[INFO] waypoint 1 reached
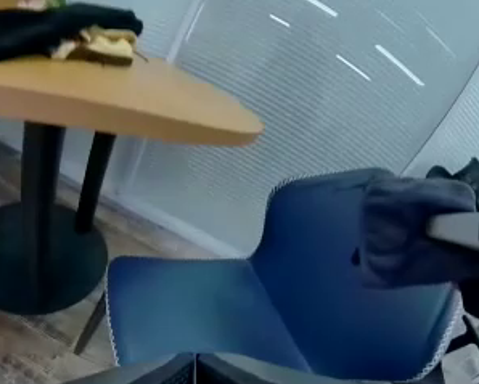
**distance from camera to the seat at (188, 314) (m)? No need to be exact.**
Approximately 0.39 metres

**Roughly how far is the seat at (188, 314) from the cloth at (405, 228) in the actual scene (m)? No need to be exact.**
Approximately 0.36 metres

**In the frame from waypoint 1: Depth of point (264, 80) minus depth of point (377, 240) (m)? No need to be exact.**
Approximately 0.70 metres

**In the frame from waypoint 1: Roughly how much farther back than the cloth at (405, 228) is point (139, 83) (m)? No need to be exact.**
Approximately 0.06 metres

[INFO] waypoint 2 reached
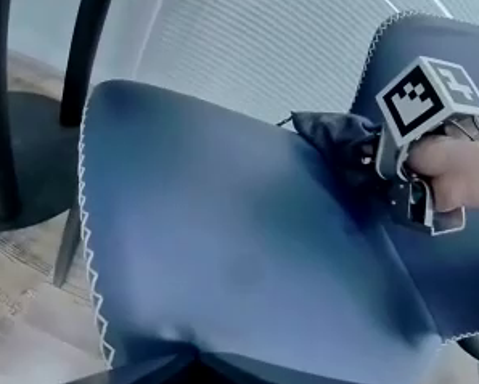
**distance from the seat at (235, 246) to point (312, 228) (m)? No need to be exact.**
Approximately 0.09 metres

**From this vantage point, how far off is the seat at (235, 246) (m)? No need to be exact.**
Approximately 0.15 metres

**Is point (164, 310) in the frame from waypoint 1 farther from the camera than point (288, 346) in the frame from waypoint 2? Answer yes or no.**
Yes

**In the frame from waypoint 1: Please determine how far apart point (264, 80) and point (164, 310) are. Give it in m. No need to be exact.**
Approximately 0.87 metres

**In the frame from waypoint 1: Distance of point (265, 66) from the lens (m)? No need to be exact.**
Approximately 0.91 metres

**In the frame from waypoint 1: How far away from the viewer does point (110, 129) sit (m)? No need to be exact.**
Approximately 0.18 metres

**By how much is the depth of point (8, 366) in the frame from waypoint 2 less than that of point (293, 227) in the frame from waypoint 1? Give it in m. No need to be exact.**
0.31 metres

